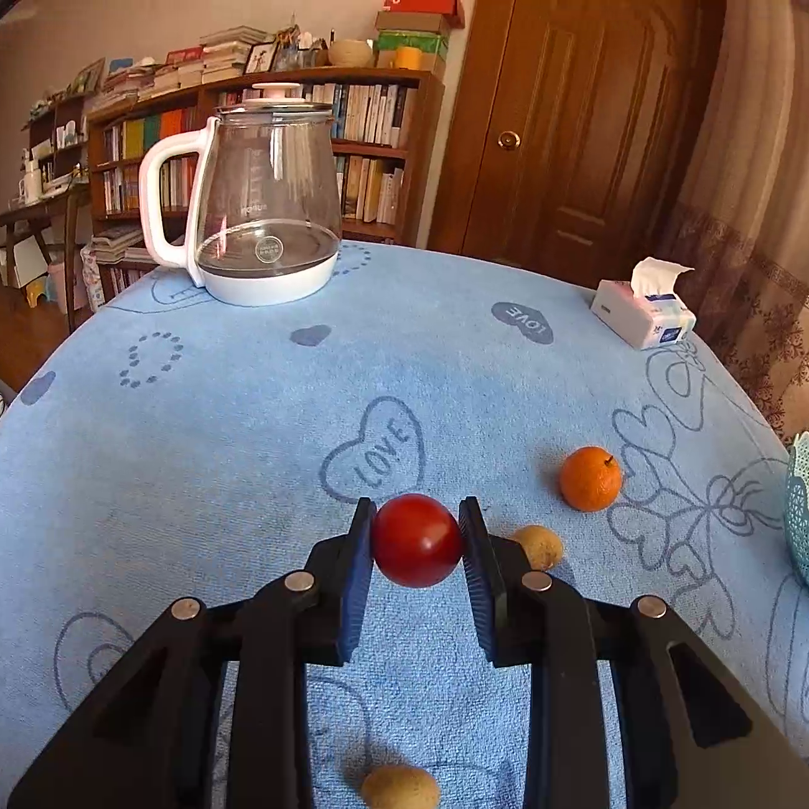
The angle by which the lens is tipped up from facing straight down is 47 deg.
